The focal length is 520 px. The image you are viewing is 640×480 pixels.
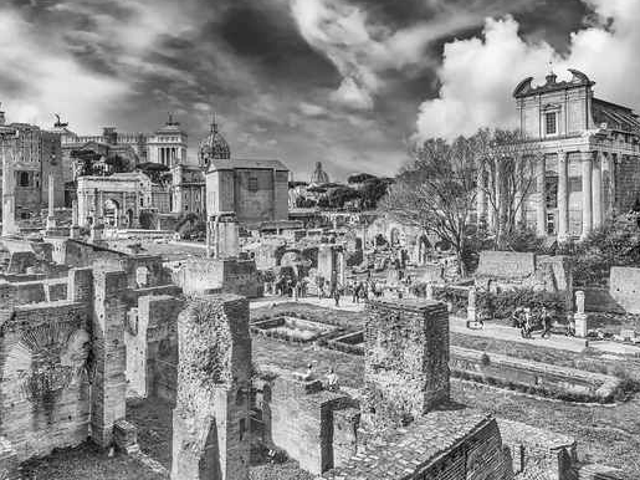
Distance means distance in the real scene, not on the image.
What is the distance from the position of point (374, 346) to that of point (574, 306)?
20382mm

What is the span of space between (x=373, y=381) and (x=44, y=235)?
42450 mm

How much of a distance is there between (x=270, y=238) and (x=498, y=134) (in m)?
30.8

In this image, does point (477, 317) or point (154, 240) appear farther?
point (154, 240)

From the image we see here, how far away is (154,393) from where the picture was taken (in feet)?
44.1

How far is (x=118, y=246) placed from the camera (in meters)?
37.6

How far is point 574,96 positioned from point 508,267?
2621 cm

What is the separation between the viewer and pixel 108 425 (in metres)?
10.8

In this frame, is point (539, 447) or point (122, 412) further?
point (122, 412)

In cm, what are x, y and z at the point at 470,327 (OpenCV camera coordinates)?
(631, 368, 2221)

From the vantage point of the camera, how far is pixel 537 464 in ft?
25.0

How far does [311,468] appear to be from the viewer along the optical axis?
9997 millimetres

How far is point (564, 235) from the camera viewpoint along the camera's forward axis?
41151mm

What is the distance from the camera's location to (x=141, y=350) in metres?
13.6

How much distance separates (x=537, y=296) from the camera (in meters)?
23.2

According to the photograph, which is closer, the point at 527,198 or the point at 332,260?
the point at 332,260

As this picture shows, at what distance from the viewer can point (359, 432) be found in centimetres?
922

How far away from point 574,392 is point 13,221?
147 feet

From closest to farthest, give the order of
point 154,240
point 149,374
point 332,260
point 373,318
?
point 373,318 < point 149,374 < point 332,260 < point 154,240

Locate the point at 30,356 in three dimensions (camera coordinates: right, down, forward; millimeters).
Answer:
(-5759, 2312, 10207)

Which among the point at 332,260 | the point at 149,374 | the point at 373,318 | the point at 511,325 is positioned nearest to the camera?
the point at 373,318

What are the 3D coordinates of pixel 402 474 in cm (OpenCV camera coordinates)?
(79, 227, 510)

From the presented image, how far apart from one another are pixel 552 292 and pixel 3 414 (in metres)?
21.5
